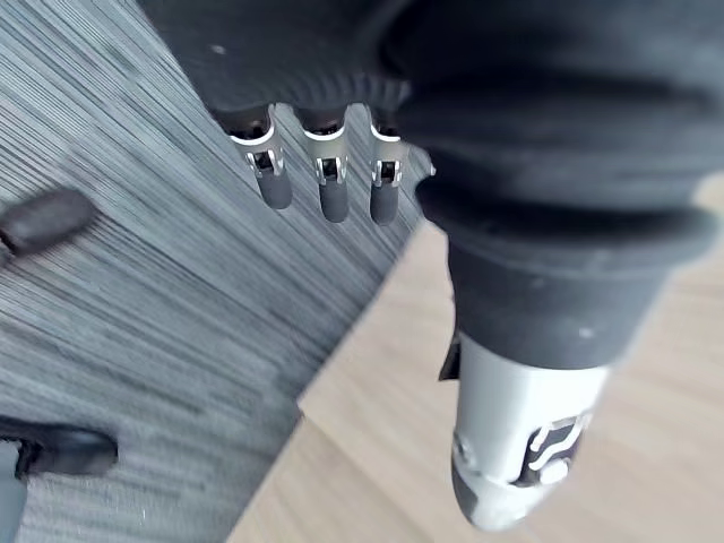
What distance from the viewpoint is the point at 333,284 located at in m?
0.791

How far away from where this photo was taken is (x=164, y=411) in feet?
1.989

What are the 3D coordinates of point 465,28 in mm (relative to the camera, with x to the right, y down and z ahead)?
(12, -34, 46)

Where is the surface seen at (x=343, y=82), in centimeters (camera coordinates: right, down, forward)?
(-0.6, -4.0, 6.8)

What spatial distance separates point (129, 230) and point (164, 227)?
4.8cm

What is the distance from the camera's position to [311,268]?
2.454 feet

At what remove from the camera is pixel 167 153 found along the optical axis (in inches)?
21.57

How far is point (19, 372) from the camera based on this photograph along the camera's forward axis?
476 millimetres

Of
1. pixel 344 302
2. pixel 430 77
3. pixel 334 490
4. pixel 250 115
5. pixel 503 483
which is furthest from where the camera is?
pixel 344 302

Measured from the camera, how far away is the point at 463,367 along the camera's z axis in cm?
7.3

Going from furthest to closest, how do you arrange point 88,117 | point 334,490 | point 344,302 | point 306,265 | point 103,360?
point 344,302 → point 306,265 → point 334,490 → point 103,360 → point 88,117

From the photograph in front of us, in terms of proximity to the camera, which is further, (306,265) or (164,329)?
(306,265)

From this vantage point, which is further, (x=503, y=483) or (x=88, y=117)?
(x=88, y=117)

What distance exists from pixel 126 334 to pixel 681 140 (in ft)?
2.221

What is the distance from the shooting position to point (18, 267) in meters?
0.461

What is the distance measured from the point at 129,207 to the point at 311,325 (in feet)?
1.312

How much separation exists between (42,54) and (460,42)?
0.650m

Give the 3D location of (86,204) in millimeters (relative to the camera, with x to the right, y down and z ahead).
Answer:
(-413, -111, 495)

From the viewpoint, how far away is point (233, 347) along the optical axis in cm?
66.6

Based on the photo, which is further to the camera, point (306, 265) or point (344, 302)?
point (344, 302)

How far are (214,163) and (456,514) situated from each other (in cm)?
65.6

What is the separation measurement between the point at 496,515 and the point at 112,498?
749 mm

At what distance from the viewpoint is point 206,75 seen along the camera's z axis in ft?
0.244
